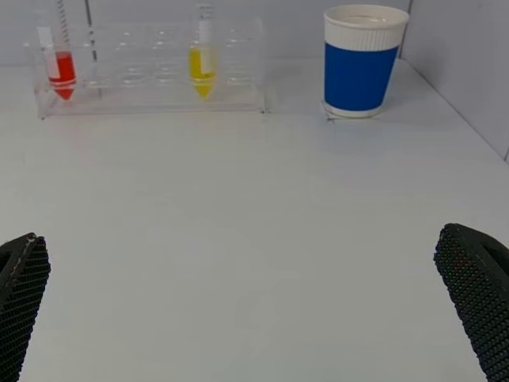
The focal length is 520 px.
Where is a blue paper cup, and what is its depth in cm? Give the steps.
Pixel: (366, 27)
Edge pixels: (324, 61), (394, 61)
Size in the image = 394 − 324 = 70 px
True size ≈ 6.4 cm
Depth = focal length × true size / size in the image = 520 × 6.4 / 70 = 47.5 cm
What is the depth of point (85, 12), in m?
0.637
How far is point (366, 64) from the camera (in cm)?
47.5
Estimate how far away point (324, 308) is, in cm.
30.4
